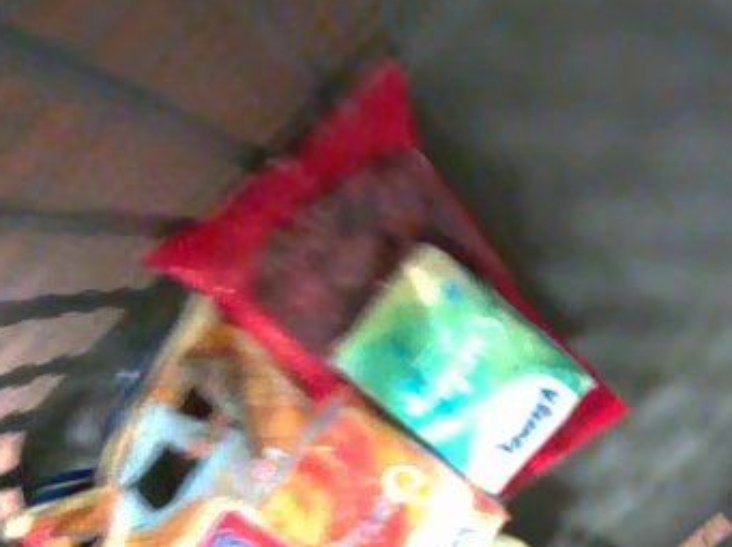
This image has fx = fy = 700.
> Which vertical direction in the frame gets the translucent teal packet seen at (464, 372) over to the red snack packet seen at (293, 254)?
up
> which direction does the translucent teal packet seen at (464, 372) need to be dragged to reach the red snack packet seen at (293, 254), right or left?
left
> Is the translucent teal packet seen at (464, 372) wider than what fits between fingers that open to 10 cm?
no
